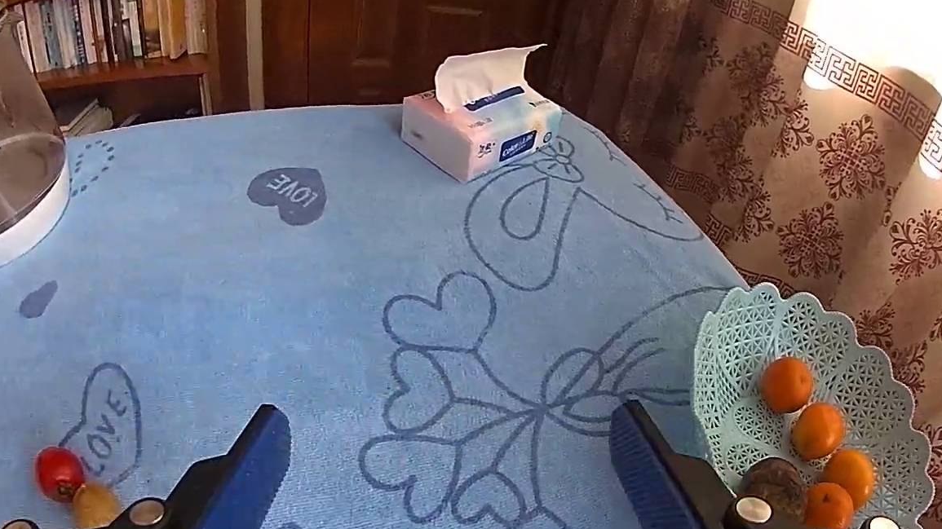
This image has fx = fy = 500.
how big is the tissue box at column 488, row 133 lengthwise Around 0.149 m
The tissue box at column 488, row 133 — depth? Around 0.408 m
please estimate depth for the bookshelf at column 134, row 85 Around 1.077 m
